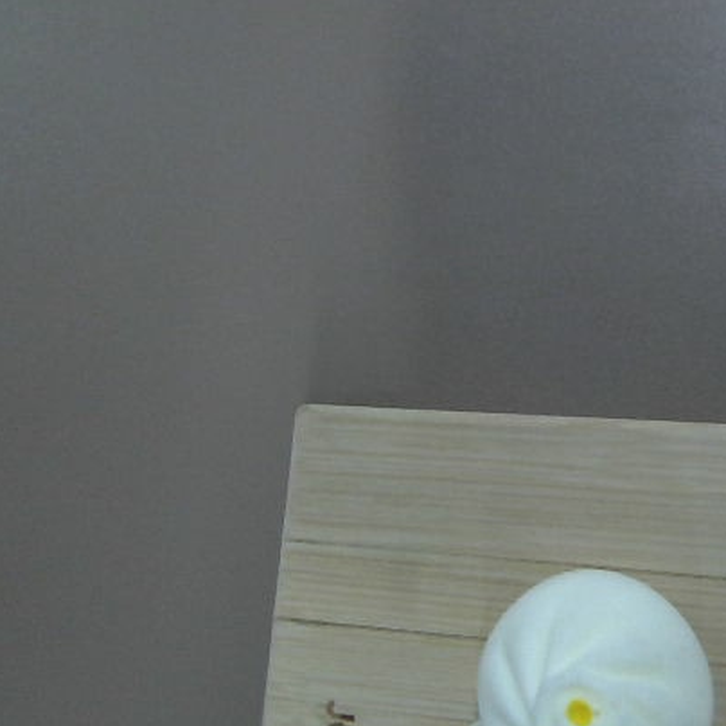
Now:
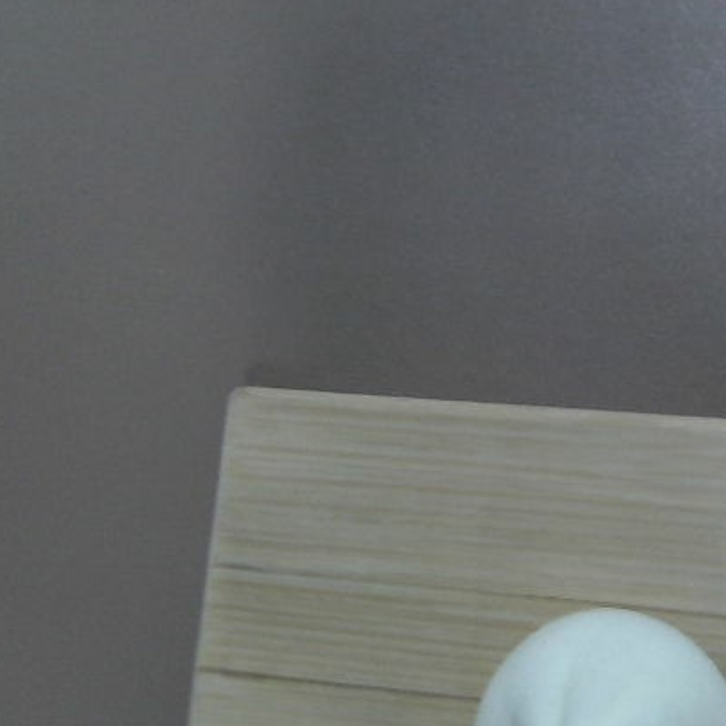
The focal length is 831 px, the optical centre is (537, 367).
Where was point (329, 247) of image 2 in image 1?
[370, 292]
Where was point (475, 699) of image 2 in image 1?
[483, 639]
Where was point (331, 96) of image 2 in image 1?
[369, 173]
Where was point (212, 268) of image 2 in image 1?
[280, 312]
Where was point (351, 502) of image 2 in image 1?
[388, 490]
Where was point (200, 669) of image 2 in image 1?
[276, 618]
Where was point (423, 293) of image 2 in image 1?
[442, 327]
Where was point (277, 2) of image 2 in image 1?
[326, 100]
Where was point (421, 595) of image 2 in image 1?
[441, 560]
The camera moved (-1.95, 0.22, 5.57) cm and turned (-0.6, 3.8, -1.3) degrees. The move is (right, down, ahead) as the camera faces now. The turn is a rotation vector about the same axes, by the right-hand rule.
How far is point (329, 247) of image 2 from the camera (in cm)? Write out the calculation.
Same point in image 1: (370, 292)
Lens distortion: small
Corrected for the turn = (370, 292) rotated by (0.6, -3.8, 1.3) degrees = (313, 278)
Disparity in y = 278 - 247 = 31 px
Pixels from centre = 278 - 367 = -89 px
Depth = (focal length * move down - pixels from centre * move ahead) / disparity = (831 * 0.22 - (-89) * 5.57) / 31 = (182.82 - (-495.73)) / 31 = 678.55 / 31 = 21.9 cm
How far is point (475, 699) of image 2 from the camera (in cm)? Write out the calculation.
Same point in image 1: (483, 639)
Lens distortion: small
Corrected for the turn = (483, 639) rotated by (0.6, -3.8, 1.3) degrees = (422, 629)
Disparity in y = 629 - 699 = -70 px
Pixels from centre = 629 - 367 = 262 px
Depth = (focal length * move down - pixels from centre * move ahead) / disparity = (831 * 0.22 - 262 * 5.57) / (-70) = (182.82 - 1459.34) / (-70) = -1276.52 / (-70) = 18.2 cm
